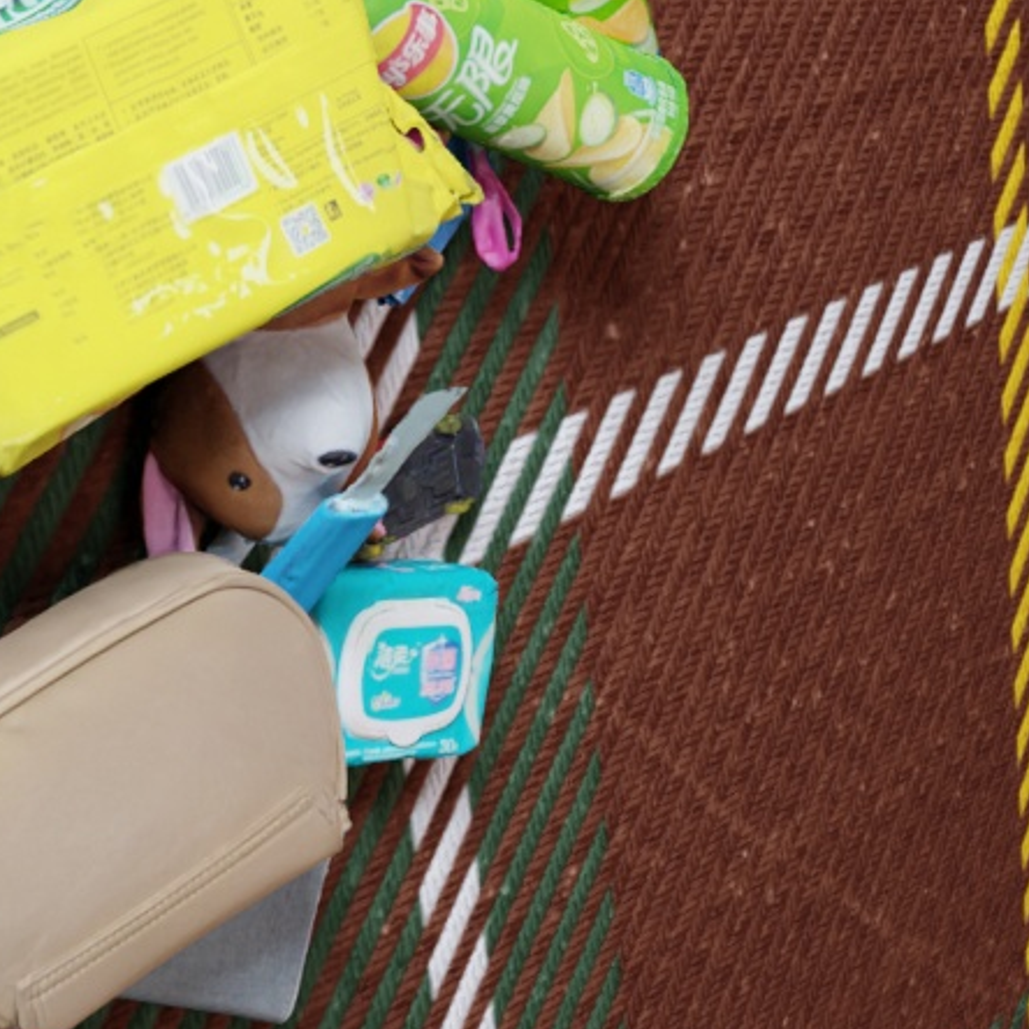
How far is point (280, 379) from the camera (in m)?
0.822
